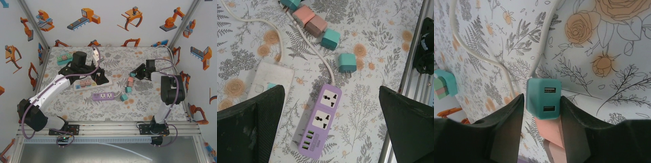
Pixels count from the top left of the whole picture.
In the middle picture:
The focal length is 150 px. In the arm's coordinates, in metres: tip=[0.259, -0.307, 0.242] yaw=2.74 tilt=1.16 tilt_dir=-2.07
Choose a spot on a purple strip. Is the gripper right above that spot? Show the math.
Purple strip: at (320, 120)
Spot straight below the gripper: (310, 103)
Error right in the picture ≈ 0.021 m
Error up in the picture ≈ -0.040 m
Picture right, in the arm's axes = (cos(yaw), sin(yaw)) = (cos(2.74), sin(2.74)) = (-0.920, 0.391)
Picture up, in the arm's axes = (-sin(yaw), cos(yaw)) = (-0.391, -0.920)
Move = error right · picture right + error up · picture up = 0.021 · (-0.920, 0.391) + (-0.040) · (-0.391, -0.920) = (-0.004, 0.045) m
Target = tip + move = (0.259, -0.307) + (-0.004, 0.045) = (0.255, -0.262) m
Length of the move = √((-0.004)² + 0.045²) = 0.045 m
Lined up (within 0.02 m)? 0.045 ≥ 0.02, so no
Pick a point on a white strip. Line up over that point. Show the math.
White strip: at (270, 80)
Spot straight below the gripper: (310, 103)
Error right in the picture ≈ -0.091 m
Error up in the picture ≈ 0.044 m
Picture right, in the arm's axes = (cos(yaw), sin(yaw)) = (cos(2.74), sin(2.74)) = (-0.920, 0.391)
Picture up, in the arm's axes = (-sin(yaw), cos(yaw)) = (-0.391, -0.920)
Move = error right · picture right + error up · picture up = -0.091 · (-0.920, 0.391) + 0.044 · (-0.391, -0.920) = (0.067, -0.076) m
Target = tip + move = (0.259, -0.307) + (0.067, -0.076) = (0.326, -0.383) m
Length of the move = √(0.067² + (-0.076)²) = 0.101 m
Lined up before the move (within 0.02 m)? 0.101 ≥ 0.02, so no
